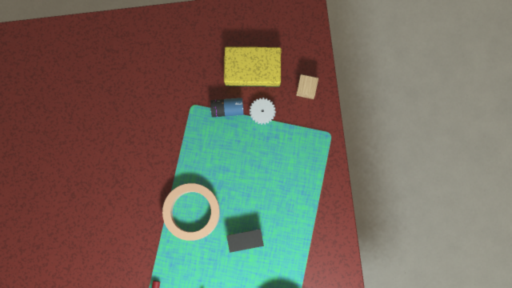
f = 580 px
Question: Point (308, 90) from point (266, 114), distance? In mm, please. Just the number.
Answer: 91

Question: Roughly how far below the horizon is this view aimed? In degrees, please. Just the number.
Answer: 83

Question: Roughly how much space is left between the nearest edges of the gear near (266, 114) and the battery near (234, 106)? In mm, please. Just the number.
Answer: 12

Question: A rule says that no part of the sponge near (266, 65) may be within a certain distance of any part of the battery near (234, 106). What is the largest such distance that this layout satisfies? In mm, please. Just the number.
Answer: 27

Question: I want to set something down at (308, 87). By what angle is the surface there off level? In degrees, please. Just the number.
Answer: 0

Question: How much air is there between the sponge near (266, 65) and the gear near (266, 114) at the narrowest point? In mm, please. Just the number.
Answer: 26

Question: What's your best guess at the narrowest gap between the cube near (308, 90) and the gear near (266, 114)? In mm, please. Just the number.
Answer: 48

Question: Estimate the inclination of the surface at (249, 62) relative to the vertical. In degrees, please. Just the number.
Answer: 90

